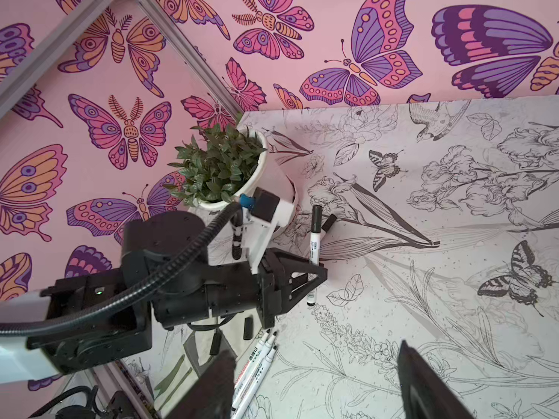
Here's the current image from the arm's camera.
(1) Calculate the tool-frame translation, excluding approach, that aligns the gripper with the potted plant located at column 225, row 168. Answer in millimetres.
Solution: 145 mm left, 32 mm down
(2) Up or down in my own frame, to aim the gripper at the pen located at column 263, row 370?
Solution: Down
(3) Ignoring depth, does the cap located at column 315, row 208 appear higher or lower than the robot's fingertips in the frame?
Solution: Higher
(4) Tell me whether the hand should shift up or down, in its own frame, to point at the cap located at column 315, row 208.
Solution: Down
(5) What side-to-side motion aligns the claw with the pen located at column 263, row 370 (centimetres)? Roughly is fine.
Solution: 8 cm left
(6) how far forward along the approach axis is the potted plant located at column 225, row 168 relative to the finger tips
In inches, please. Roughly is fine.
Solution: 14 in
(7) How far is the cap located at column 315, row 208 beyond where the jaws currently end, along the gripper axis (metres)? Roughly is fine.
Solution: 0.27 m
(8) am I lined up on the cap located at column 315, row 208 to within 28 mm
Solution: No
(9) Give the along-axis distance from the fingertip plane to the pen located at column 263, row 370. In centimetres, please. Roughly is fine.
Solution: 20 cm
